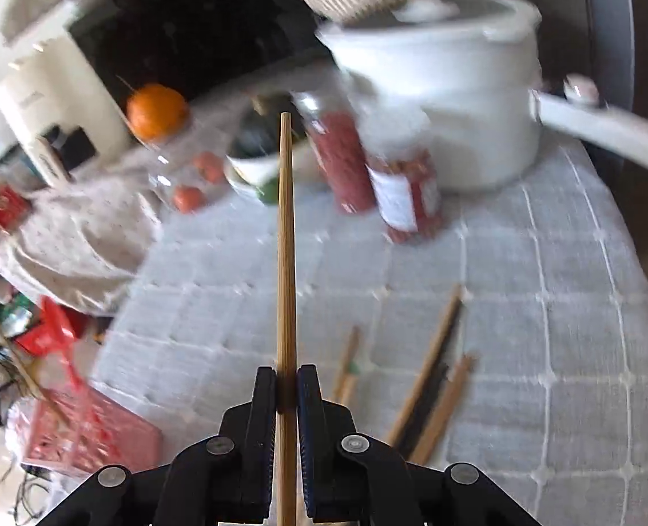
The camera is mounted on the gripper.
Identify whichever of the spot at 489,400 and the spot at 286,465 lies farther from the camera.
the spot at 489,400
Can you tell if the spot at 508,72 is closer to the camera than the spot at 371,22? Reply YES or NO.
YES
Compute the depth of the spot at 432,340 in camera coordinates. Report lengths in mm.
263 millimetres
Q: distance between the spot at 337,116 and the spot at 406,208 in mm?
105 millimetres
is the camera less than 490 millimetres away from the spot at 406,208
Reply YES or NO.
YES
